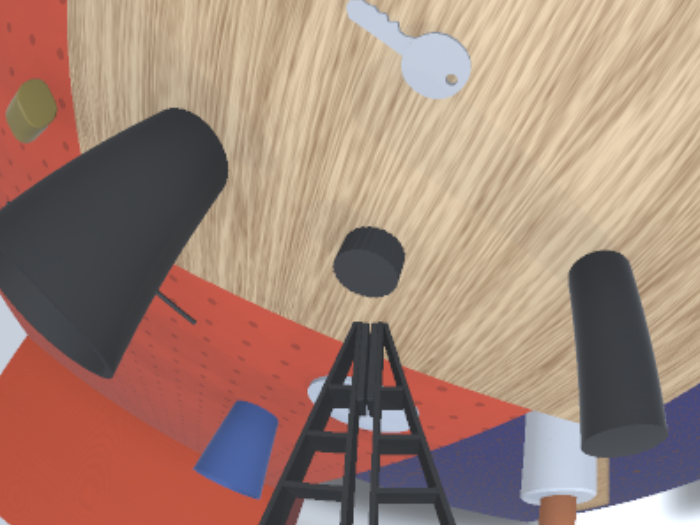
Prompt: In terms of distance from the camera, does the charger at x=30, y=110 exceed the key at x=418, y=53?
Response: Yes.

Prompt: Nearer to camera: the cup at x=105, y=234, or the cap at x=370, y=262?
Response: The cup.

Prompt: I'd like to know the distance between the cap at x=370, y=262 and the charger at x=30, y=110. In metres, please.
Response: Approx. 0.214 m.

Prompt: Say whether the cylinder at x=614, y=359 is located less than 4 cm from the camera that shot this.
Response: No.

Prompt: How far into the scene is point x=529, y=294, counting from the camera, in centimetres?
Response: Approx. 16.5 cm.

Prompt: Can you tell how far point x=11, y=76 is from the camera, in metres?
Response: Approx. 0.170 m.

